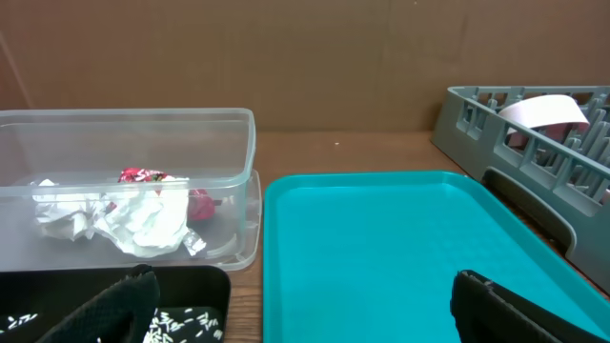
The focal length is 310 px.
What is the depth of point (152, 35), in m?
0.516
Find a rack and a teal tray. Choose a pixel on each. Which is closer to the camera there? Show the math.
Rack: pixel (496, 124), depth ≈ 44.2 cm
Teal tray: pixel (382, 249), depth ≈ 34.2 cm
Depths: 34.2 < 44.2
Answer: teal tray
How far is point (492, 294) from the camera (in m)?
0.076
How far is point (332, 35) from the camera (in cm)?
53.8
